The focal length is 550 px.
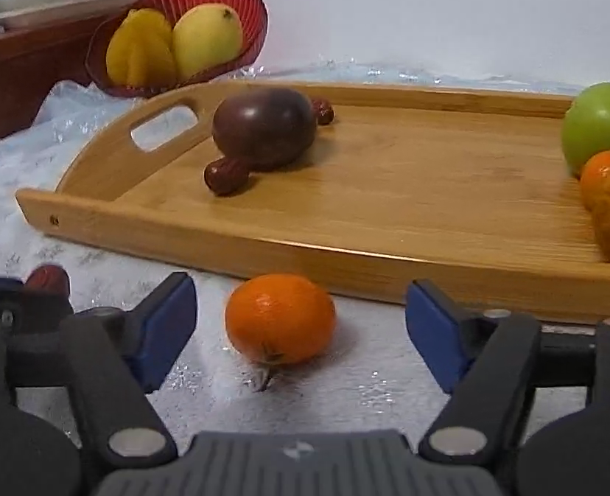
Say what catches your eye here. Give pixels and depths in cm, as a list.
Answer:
- mandarin (281, 317): 19.0 cm

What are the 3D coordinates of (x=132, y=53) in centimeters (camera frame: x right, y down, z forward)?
(-17.5, -19.2, 50.9)

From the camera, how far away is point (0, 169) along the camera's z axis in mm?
424

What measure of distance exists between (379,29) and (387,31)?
0.01 m

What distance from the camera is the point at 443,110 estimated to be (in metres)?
0.42

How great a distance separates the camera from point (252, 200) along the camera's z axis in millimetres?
307

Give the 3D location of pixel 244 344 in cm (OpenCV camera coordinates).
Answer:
(-2.2, 3.5, 19.7)

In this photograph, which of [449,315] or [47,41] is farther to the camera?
[47,41]

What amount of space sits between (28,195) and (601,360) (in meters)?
0.30

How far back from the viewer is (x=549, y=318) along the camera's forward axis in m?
0.20

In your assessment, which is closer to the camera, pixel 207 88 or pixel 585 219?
pixel 585 219

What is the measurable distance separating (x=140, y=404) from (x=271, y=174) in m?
0.27

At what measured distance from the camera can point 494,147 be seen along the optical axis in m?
0.34

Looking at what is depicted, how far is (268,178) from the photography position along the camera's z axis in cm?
33.0

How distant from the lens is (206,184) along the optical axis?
12.14 inches

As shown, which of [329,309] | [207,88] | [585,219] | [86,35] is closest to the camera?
[329,309]

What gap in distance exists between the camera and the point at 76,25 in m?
0.60

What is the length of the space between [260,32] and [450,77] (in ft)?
0.83
